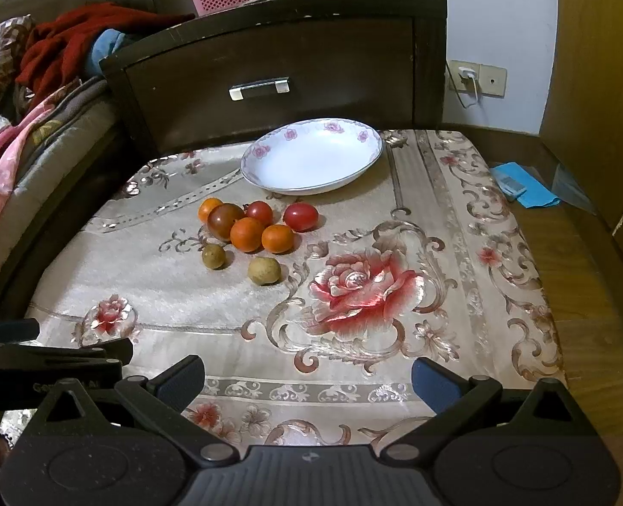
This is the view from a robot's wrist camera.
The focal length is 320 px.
Input: The blue packet at (519, 189) — depth? I need it in centimetres.
Output: 72.6
Input: Estimate depth: the wall socket at (467, 77). I need it in centimetres.
Output: 69.6
Input: I'd like to know which is nearer the camera: the large dark tomato at (224, 220) or the empty white plate at (313, 156).
Output: large dark tomato
Input: point (283, 271) or point (361, 440) nearer to camera
Output: point (361, 440)
Input: Depth of point (480, 347) from the viewer? I need it in centimetres.
Output: 21.3
